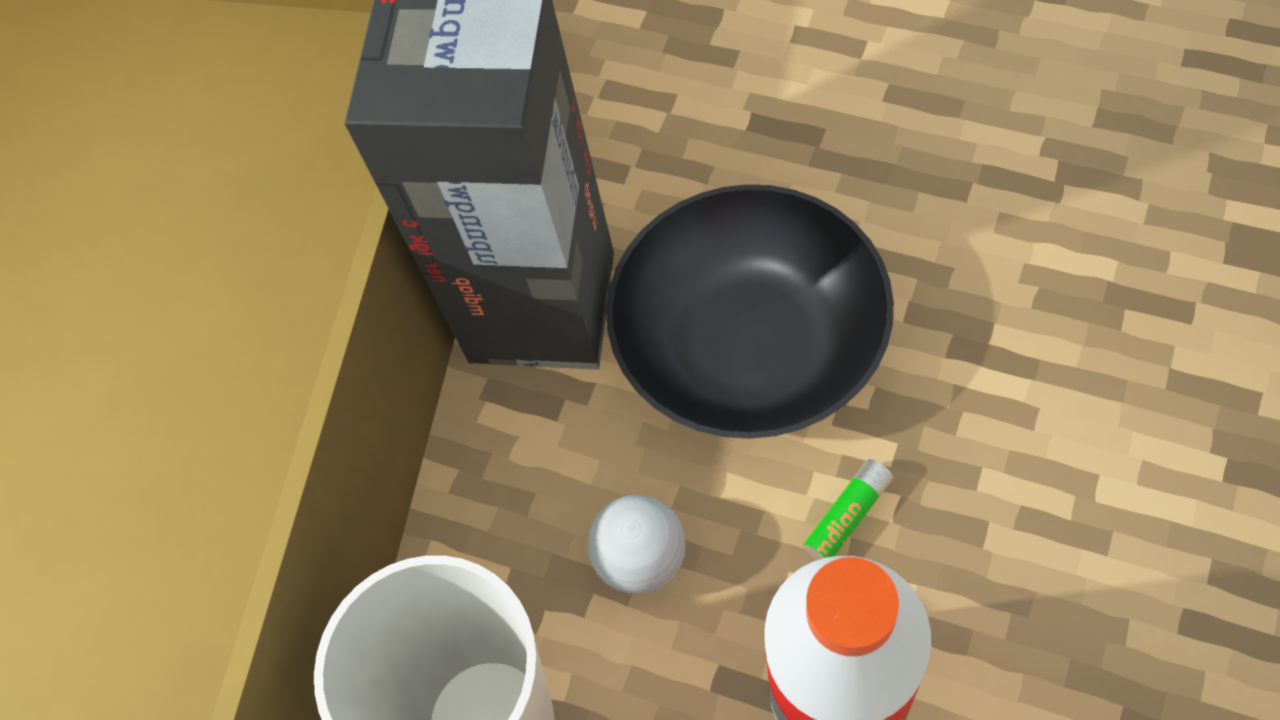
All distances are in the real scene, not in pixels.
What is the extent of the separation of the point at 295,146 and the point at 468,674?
12.09 inches

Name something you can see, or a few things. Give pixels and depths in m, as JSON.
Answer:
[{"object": "bowl", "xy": [750, 311], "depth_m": 0.641}, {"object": "ball", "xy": [636, 544], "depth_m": 0.557}]

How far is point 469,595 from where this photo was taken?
0.510 meters

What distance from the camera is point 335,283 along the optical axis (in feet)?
2.211

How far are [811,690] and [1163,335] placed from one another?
10.83 inches

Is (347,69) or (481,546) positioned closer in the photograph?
(481,546)

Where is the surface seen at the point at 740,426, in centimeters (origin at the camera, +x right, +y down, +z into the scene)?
(4.5, 3.0, 59.9)

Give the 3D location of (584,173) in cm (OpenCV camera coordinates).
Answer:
(-2.4, -8.1, 57.8)

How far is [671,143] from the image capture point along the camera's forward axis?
693 mm

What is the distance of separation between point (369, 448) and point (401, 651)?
8.7cm

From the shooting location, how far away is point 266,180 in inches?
27.81

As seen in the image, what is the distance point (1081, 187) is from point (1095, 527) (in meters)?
0.176

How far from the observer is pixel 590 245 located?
601mm

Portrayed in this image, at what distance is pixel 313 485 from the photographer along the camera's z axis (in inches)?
19.95

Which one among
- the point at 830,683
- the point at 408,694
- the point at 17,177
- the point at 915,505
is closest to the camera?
the point at 830,683

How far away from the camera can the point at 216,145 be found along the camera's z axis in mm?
720

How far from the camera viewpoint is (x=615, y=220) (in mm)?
676

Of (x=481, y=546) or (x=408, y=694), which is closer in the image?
(x=408, y=694)
